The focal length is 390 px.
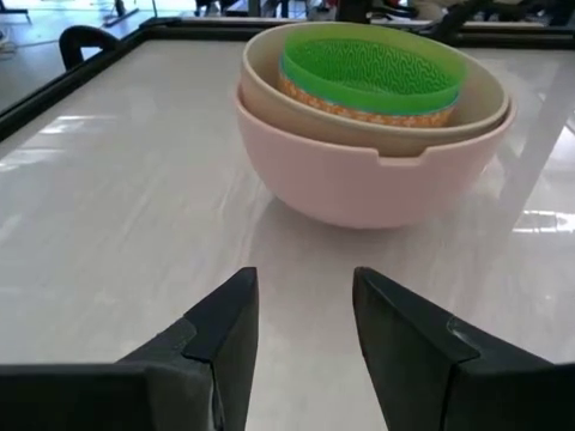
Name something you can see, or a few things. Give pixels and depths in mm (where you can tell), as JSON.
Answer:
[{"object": "grey-beige bowl", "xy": [266, 72]}, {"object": "pink-salmon bowl", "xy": [363, 174], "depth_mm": 204}]

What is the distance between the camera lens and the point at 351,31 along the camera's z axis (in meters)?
0.30

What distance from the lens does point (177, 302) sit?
0.23 metres

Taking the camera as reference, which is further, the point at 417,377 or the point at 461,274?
the point at 461,274

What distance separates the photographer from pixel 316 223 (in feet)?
0.97

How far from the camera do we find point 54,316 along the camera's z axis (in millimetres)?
223

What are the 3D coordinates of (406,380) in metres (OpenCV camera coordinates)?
(0.022, 0.031, 0.074)

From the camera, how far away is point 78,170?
0.35m

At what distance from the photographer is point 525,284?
0.25m

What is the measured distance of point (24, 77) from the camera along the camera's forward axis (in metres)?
2.83

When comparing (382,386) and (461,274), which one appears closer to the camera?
(382,386)

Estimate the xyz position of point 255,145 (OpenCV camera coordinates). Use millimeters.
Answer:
(-20, -43, 238)

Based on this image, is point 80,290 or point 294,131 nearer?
point 294,131

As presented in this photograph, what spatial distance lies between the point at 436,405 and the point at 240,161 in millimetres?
318

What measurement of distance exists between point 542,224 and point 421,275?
11.7cm

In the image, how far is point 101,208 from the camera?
0.30m

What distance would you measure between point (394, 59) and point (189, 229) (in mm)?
203
